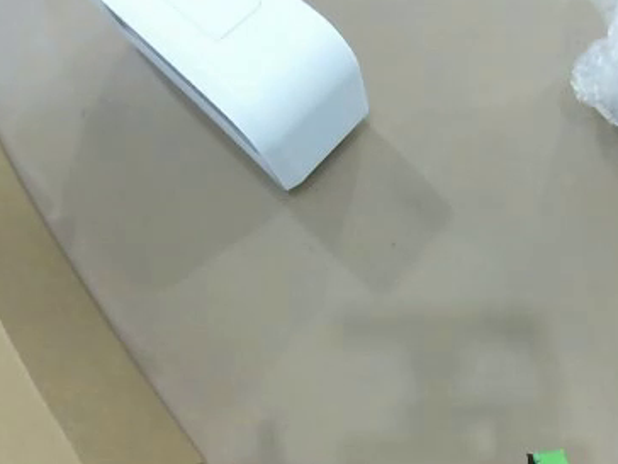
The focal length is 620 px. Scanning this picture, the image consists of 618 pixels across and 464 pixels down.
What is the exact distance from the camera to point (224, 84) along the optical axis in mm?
203

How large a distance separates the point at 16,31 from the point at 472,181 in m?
0.274

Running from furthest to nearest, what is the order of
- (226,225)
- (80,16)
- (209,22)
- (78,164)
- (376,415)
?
(80,16) > (78,164) > (226,225) > (376,415) > (209,22)

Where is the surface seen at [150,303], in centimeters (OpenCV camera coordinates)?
(-7.2, 3.1, 27.0)

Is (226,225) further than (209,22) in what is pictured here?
Yes

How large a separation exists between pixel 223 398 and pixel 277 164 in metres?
0.102

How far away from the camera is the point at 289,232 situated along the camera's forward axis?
26.3 centimetres

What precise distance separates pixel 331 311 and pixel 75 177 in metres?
0.147

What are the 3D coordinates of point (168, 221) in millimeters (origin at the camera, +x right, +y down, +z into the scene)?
(-64, -5, 277)

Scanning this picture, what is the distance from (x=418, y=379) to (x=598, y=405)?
0.243 feet

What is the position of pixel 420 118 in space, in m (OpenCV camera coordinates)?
(0.047, -0.050, 0.261)

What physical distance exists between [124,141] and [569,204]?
206 millimetres

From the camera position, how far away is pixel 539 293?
0.234 m

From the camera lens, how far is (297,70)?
20.2 centimetres

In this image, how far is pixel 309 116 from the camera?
0.214 metres

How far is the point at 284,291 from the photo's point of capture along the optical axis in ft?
0.846

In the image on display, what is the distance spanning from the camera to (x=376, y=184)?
259 mm

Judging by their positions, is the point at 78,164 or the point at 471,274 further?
the point at 78,164

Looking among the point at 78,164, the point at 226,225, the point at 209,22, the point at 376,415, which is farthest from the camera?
the point at 78,164

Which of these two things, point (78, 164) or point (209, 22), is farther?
point (78, 164)

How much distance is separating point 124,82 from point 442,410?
218mm

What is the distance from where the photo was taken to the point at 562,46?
0.255 m

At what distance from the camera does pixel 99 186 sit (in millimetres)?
290
